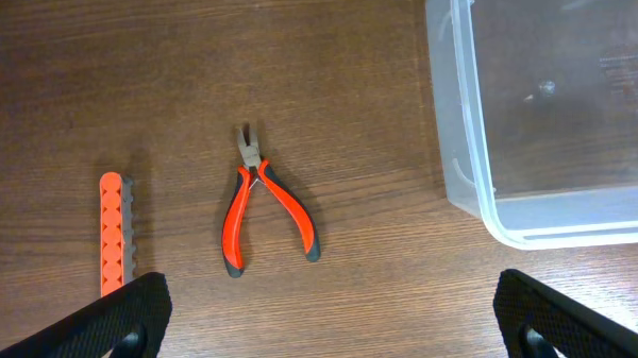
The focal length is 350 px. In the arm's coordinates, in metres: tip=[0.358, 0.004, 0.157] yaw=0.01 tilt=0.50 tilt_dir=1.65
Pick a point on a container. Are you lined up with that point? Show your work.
Container: at (552, 45)
Spot straight below the gripper: (342, 221)
Offset right in the picture ≈ 0.159 m
Offset up in the picture ≈ 0.135 m
Picture right, in the arm's axes = (cos(yaw), sin(yaw)) = (cos(0.01), sin(0.01)) = (1.000, 0.010)
Picture up, in the arm's axes = (-sin(yaw), cos(yaw)) = (-0.010, 1.000)
Move = offset right * picture right + offset up * picture up = 0.159 * (1.000, 0.010) + 0.135 * (-0.010, 1.000) = (0.158, 0.137) m
Target = tip + move = (0.358, 0.004) + (0.158, 0.137) = (0.516, 0.141) m
Length of the move = sqrt(0.158^2 + 0.137^2) = 0.209 m
Lined up (within 0.02 m)? 0.209 >= 0.02, so no
